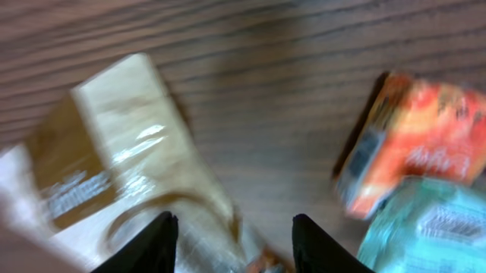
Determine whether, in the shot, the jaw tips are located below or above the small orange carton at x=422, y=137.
In the shot, the jaw tips are below the small orange carton at x=422, y=137.

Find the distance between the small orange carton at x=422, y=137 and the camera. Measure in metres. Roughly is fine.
Roughly 0.11 meters from the viewpoint.

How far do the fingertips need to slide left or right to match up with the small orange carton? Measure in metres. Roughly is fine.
Should be 0.08 meters right.

